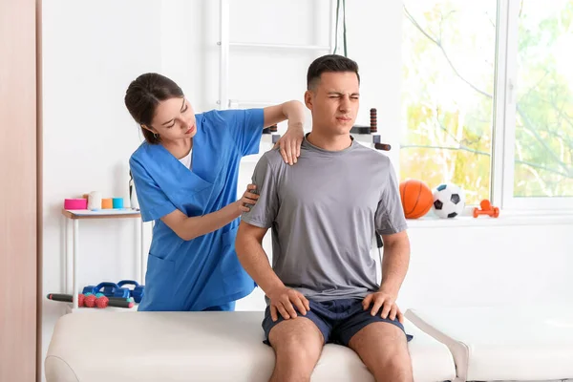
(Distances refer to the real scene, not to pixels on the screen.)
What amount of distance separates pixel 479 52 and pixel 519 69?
0.79 feet

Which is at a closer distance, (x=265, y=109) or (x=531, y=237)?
(x=265, y=109)

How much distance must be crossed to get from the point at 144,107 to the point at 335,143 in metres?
0.48

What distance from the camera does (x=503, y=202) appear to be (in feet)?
13.7

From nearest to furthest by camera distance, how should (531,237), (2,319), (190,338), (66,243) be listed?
(2,319) < (190,338) < (66,243) < (531,237)

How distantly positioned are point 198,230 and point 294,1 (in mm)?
2144

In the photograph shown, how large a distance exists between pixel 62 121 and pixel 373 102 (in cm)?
156

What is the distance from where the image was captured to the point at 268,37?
3.71 meters

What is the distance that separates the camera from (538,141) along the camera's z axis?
4.25 m

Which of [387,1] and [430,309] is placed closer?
[430,309]

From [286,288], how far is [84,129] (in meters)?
1.92

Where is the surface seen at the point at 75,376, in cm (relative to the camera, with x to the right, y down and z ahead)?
(-45, 40, 158)

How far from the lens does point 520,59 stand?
4.15 m

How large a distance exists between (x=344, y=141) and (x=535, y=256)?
100 inches

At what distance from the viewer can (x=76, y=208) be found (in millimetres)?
3236

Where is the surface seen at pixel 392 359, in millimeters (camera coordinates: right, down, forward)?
(227, 359, 1576)

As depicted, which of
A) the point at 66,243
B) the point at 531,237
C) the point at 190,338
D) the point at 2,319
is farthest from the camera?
the point at 531,237

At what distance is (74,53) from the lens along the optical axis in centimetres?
333

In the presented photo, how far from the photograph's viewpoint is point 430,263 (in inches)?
153

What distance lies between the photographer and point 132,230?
344cm

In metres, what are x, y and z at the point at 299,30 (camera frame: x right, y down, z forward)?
(0.07, -0.81, 3.75)

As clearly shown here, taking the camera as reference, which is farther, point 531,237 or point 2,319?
point 531,237

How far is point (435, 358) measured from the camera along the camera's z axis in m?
1.68
